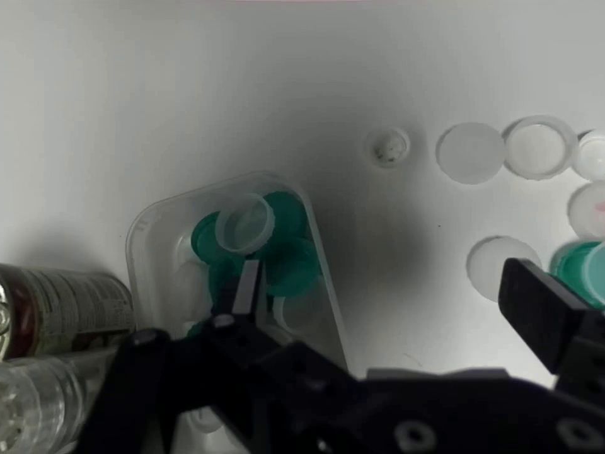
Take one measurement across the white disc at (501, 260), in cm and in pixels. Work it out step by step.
Actual size ≈ 4.1 cm
Edge pixels: (471, 284), (524, 242)
Size in the image = √((524 - 471)² + (284 - 242)²) = 68 px
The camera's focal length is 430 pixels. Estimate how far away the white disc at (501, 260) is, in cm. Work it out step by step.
Distance from the camera = focal length × actual size / size in the image = 430 × 4.1 / 68 = 25.9 cm
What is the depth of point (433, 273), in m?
0.28
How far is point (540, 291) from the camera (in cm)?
13.6
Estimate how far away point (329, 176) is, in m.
0.30
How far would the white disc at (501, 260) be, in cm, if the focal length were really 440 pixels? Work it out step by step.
Distance from the camera = focal length × actual size / size in the image = 440 × 4.1 / 68 = 26.5 cm
